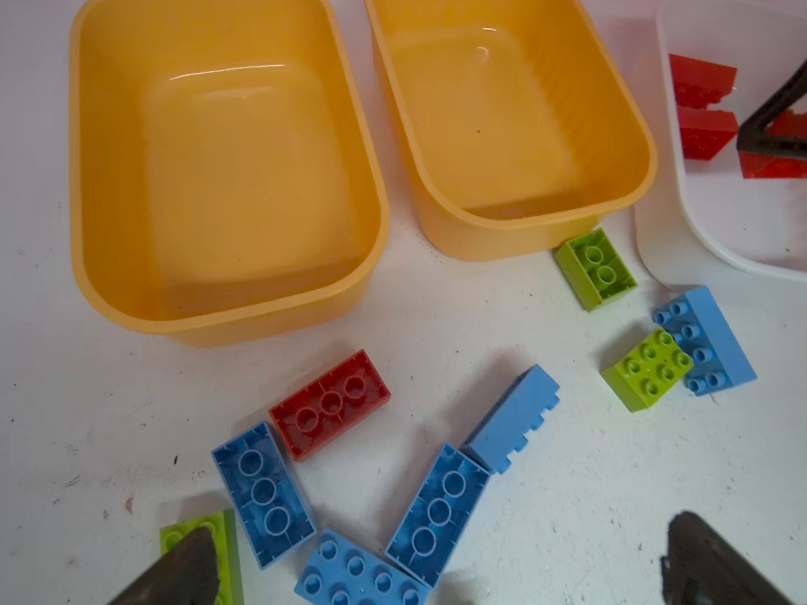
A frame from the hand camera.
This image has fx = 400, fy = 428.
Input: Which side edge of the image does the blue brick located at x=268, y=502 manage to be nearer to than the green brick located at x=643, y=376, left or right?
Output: Left
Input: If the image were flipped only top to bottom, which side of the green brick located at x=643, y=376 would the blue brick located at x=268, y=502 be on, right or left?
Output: Left
